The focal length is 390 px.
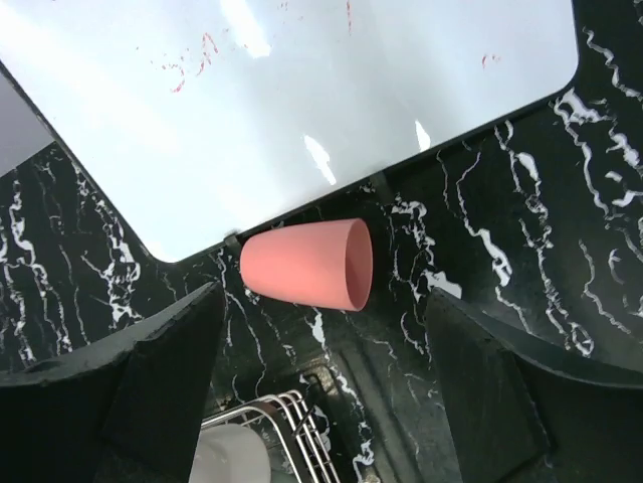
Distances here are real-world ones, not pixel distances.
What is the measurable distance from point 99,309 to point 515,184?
1.555 feet

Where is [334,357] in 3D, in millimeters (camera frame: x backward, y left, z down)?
(-382, -8, 109)

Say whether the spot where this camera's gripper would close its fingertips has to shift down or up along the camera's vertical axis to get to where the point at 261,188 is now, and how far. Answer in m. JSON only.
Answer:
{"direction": "up", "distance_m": 0.070}

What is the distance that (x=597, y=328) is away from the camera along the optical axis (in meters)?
0.32

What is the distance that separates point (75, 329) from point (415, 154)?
0.45m

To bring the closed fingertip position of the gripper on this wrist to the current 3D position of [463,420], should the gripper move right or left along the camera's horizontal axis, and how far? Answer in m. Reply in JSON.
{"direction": "right", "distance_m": 0.040}

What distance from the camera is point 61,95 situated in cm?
30.6

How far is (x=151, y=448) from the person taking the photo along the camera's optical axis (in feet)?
0.30

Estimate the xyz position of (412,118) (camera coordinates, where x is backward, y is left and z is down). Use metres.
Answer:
(-0.328, -0.073, -0.106)

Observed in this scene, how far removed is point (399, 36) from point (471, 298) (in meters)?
0.22

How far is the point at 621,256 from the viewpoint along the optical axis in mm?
315

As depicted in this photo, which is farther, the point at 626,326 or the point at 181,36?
the point at 626,326

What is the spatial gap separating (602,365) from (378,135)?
282mm

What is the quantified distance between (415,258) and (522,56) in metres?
0.19

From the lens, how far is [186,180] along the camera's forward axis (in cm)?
34.3

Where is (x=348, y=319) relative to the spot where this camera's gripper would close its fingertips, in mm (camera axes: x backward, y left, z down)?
(-230, -24, 51)

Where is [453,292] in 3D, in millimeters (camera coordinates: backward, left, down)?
(-352, -115, 42)

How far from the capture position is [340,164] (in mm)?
343

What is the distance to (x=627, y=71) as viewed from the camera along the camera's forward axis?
319 mm

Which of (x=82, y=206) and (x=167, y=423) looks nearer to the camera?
(x=167, y=423)

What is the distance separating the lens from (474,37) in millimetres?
302

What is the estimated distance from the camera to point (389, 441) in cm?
36.4

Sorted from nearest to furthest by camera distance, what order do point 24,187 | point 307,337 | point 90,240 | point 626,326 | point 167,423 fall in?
point 167,423 → point 626,326 → point 307,337 → point 90,240 → point 24,187

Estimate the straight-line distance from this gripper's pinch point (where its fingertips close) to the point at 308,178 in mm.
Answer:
213

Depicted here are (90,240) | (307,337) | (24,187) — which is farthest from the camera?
(24,187)

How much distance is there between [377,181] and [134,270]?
30.4 cm

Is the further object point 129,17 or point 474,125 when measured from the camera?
point 474,125
